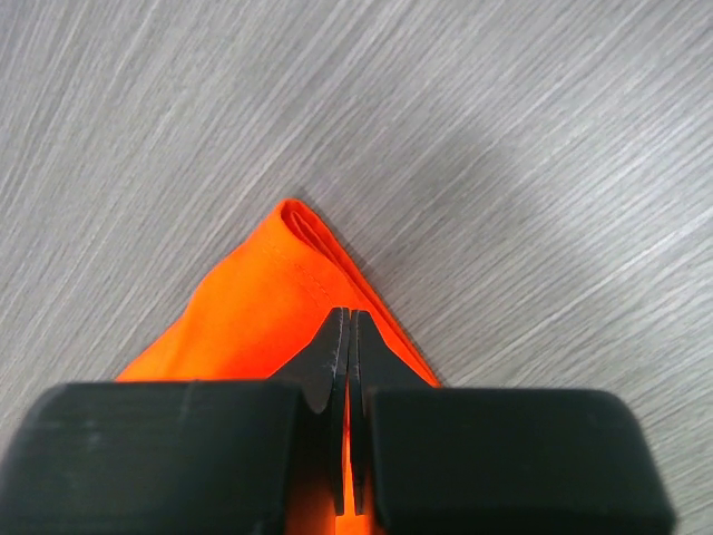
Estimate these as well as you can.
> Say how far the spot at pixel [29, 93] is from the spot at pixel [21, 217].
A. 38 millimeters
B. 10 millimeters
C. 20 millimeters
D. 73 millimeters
D
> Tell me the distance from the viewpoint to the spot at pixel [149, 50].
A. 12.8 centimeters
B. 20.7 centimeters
B
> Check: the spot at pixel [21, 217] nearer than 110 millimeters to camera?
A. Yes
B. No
B
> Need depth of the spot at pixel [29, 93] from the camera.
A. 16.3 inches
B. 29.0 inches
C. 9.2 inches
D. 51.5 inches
C
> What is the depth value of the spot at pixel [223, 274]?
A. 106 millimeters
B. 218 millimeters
B
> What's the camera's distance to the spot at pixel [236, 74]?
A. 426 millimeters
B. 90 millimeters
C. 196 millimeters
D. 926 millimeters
C
